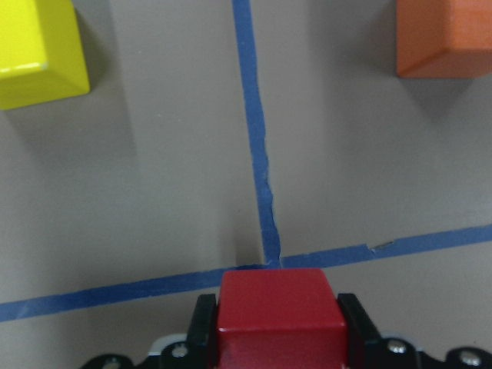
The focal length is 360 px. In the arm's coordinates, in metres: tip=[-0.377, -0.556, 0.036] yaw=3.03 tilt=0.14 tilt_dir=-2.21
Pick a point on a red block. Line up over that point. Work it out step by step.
Red block: pixel (278, 314)
Spot straight below the gripper: (275, 313)
Error right in the image: about -0.002 m
Error up in the image: about 0.008 m
Image right, in the arm's axes = (cos(yaw), sin(yaw)) = (cos(3.03), sin(3.03)) = (-0.994, 0.111)
Image up, in the arm's axes = (-sin(yaw), cos(yaw)) = (-0.111, -0.994)
Move = error right * image right + error up * image up = -0.002 * (-0.994, 0.111) + 0.008 * (-0.111, -0.994) = (0.001, -0.008) m
Target = tip + move = (-0.377, -0.556) + (0.001, -0.008) = (-0.376, -0.564) m
Distance to move = sqrt(0.001^2 + (-0.008)^2) = 0.008 m
Lined up before moving (within 0.02 m)? 0.008 < 0.02, so yes
